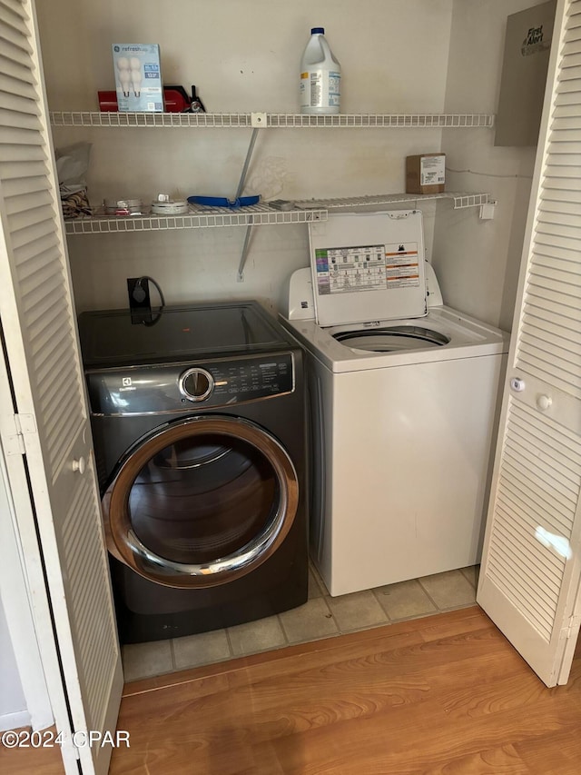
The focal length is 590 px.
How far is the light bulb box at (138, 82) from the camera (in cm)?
167.3
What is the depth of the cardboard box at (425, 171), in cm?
220.3
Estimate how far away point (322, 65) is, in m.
1.88
